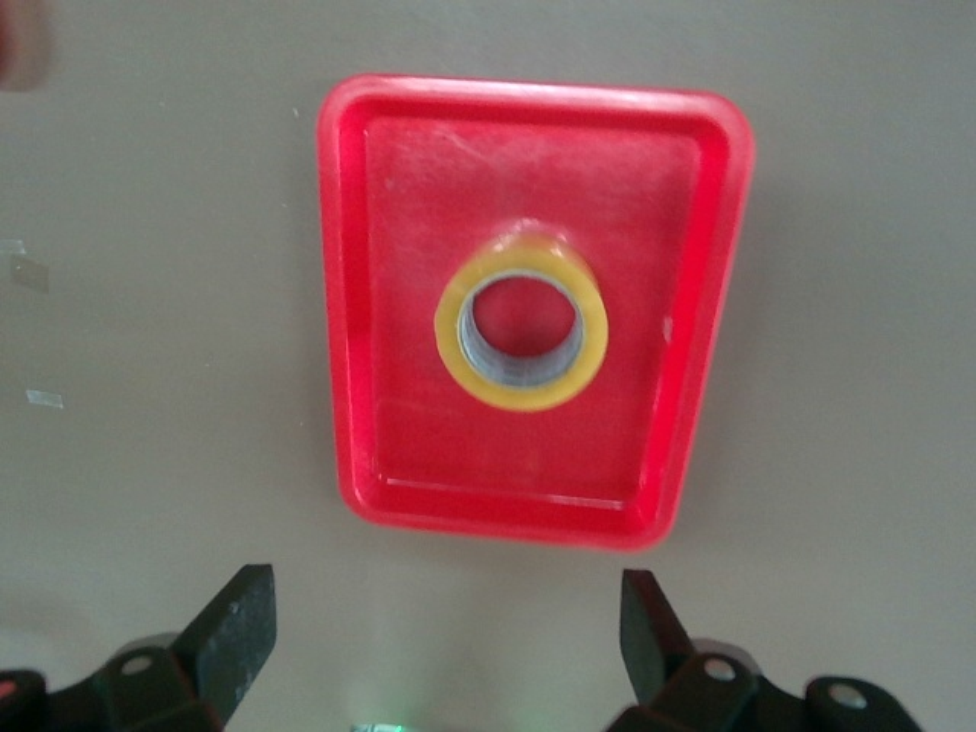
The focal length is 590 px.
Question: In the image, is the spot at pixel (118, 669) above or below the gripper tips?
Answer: below

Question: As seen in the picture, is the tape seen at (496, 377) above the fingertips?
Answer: yes

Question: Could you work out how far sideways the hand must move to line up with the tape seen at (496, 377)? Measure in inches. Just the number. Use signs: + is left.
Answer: -0.6

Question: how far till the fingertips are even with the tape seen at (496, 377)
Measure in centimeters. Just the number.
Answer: 24.7

